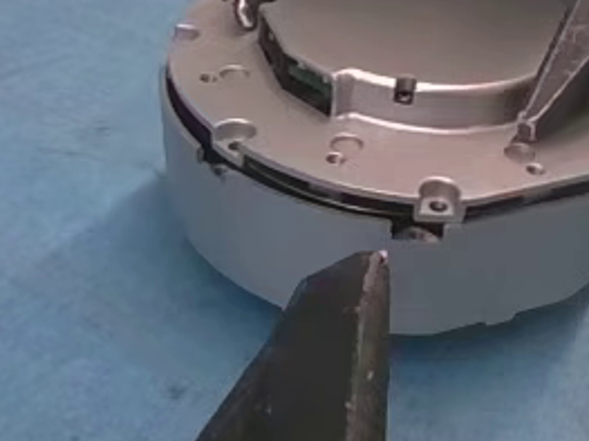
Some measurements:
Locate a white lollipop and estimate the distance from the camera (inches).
I can't spot any white lollipop.
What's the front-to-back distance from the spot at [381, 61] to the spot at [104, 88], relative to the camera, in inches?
Roughly 3.1 inches.
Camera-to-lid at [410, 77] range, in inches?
Roughly 5.7 inches.
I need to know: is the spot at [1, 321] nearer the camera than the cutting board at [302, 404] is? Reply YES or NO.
I'd need a view that shows the cutting board, and this one doesn't.
